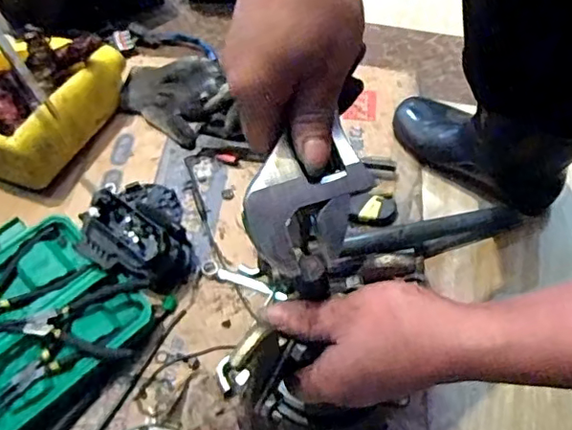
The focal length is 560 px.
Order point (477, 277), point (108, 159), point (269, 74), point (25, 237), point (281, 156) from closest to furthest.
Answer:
1. point (269, 74)
2. point (281, 156)
3. point (477, 277)
4. point (25, 237)
5. point (108, 159)

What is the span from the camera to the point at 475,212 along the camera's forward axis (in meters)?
0.682

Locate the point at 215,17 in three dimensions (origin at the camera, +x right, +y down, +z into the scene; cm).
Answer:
(-11.3, -32.9, 96.4)

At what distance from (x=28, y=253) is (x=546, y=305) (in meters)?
0.624

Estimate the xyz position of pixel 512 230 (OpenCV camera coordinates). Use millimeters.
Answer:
(293, 19, 691)

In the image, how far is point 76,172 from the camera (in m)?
0.796

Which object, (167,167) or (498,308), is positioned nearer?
(498,308)

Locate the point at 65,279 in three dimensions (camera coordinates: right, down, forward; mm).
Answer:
(-256, 76, 699)

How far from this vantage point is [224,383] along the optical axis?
613mm

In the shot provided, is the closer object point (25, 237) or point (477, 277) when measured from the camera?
point (477, 277)

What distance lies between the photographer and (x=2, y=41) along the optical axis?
0.648m

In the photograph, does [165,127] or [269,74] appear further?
[165,127]

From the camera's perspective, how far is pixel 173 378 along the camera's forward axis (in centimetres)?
63.8

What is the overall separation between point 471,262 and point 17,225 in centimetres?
56.2

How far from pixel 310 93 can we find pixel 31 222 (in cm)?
56.1

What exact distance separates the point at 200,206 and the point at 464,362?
0.520m

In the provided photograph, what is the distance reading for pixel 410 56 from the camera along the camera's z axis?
89.3cm

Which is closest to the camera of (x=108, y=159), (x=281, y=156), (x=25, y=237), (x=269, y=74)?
(x=269, y=74)

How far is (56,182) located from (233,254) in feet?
0.869

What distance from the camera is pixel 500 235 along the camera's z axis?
690 mm

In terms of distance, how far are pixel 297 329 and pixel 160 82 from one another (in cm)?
61.2

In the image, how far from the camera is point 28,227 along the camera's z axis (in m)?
0.737

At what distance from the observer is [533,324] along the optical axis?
278 millimetres
